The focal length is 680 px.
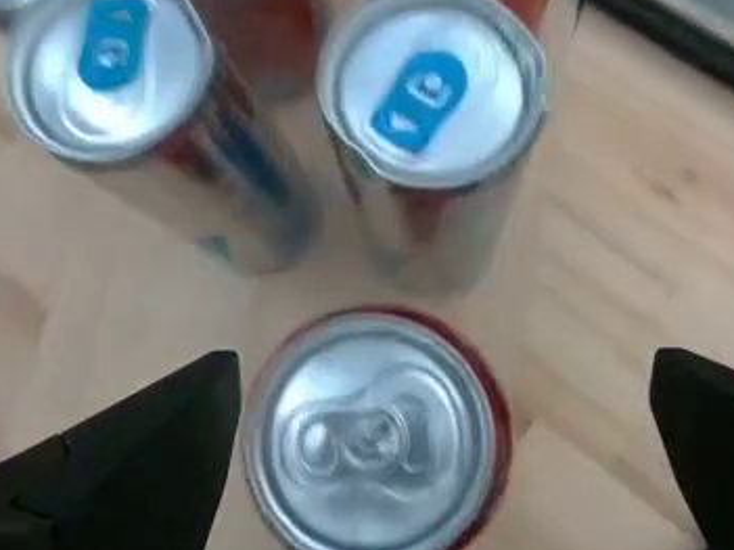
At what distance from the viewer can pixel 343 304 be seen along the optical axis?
0.923 feet

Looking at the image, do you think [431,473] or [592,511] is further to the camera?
[592,511]

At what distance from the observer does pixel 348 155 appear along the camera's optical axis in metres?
0.16

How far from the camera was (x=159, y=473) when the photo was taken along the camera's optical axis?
78 millimetres

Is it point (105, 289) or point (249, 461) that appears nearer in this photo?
point (249, 461)

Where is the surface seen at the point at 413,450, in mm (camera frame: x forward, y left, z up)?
(147, -10, -38)

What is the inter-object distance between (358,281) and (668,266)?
232mm

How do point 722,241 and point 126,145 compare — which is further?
point 722,241

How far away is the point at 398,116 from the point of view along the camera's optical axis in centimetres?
15.3

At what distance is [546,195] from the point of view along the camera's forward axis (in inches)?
17.00

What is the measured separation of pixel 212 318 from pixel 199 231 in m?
0.07

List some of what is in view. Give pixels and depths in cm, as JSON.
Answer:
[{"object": "red can", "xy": [371, 463], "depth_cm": 14.6}]

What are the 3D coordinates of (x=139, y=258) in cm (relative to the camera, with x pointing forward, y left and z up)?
(29.5, 9.8, 0.7)

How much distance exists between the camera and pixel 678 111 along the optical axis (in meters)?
0.43

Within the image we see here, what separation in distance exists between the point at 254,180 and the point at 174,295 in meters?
0.10

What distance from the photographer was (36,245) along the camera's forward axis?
46.1 cm

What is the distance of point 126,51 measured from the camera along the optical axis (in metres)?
0.16

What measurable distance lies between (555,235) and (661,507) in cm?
17.1
